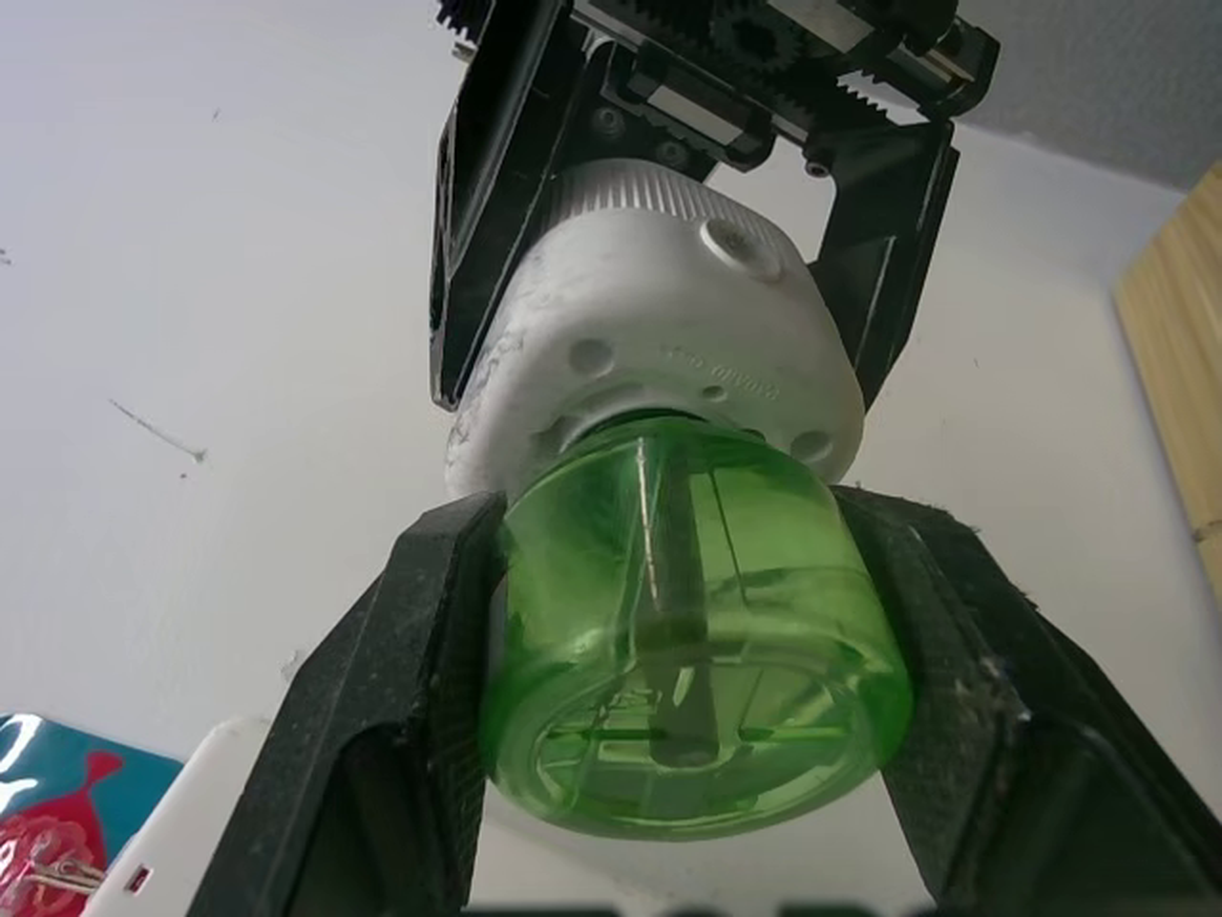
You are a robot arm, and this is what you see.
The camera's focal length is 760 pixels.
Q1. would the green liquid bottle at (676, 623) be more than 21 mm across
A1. yep

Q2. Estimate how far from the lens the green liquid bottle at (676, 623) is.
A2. That's 0.064 m.

